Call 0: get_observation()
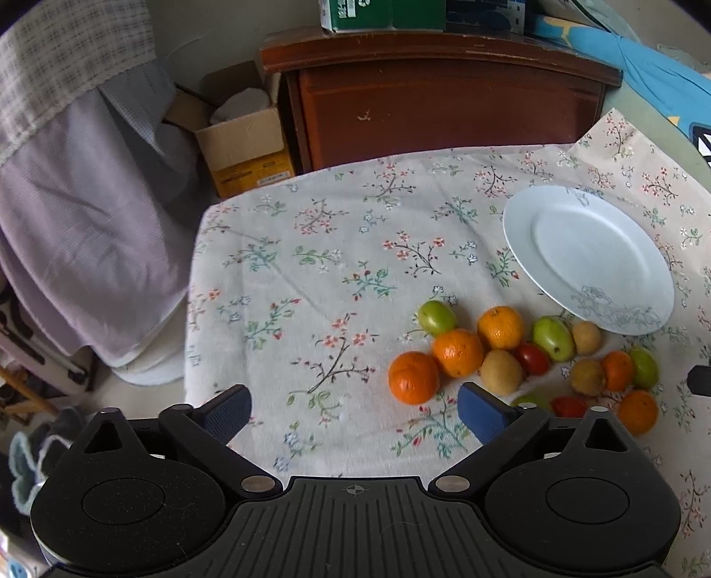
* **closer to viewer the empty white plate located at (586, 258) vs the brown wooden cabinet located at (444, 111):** the empty white plate
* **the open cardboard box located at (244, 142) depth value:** 0.416 m
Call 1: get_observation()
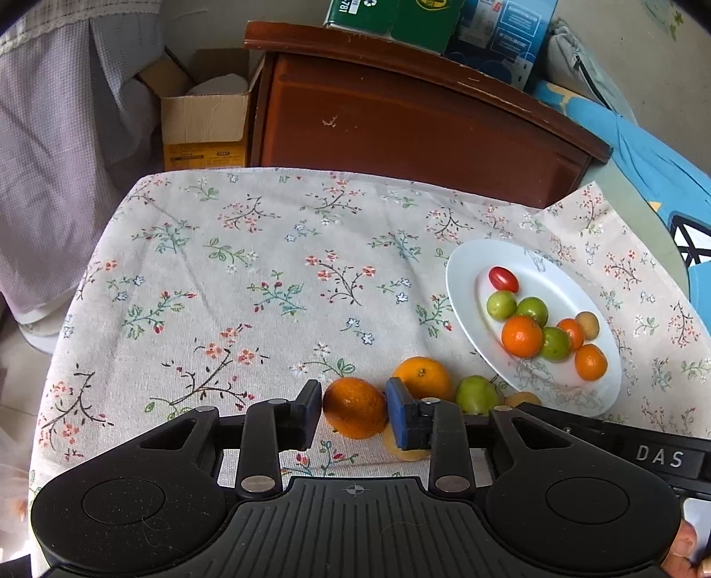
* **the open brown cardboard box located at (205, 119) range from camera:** 0.358 m
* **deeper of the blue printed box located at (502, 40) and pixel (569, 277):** the blue printed box located at (502, 40)
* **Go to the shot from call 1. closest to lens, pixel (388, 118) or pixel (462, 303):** pixel (462, 303)
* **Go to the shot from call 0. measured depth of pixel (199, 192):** 0.462 m
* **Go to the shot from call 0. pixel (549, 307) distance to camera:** 0.237 m
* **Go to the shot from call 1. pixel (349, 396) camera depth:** 0.147 m
